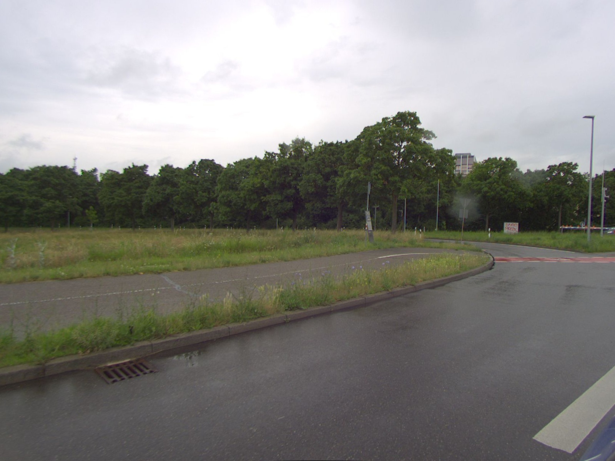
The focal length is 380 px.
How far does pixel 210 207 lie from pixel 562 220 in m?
57.0

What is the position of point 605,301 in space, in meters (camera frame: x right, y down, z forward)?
(5.84, 1.34, 7.30)

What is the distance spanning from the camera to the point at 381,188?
31957 millimetres

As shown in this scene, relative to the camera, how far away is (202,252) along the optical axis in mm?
11544

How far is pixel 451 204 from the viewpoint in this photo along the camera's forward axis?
3050 inches

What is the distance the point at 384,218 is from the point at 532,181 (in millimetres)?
28390

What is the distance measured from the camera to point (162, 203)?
250 feet

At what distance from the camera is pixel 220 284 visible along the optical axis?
305 inches

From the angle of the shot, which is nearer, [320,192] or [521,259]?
[521,259]

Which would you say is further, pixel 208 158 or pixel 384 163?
pixel 208 158

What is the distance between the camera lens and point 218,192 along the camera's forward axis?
194 ft

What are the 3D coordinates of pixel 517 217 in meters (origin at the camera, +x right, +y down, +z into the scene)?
(39.21, -2.33, 69.94)

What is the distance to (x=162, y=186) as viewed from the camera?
247 ft

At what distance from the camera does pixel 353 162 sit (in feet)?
107

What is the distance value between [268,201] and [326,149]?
13.0m

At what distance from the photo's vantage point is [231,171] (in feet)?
189

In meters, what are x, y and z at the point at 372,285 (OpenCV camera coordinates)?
(1.34, 1.09, 7.88)

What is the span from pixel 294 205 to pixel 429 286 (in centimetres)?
4239

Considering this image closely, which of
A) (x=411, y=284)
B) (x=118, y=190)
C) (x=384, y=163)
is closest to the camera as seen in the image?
(x=411, y=284)

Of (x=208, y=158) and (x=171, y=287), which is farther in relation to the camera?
(x=208, y=158)

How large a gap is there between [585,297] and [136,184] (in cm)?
8345

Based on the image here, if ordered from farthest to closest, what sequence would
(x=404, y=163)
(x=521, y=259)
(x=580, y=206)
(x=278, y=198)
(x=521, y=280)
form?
(x=580, y=206) → (x=278, y=198) → (x=404, y=163) → (x=521, y=259) → (x=521, y=280)

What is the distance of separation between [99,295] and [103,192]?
8457 cm
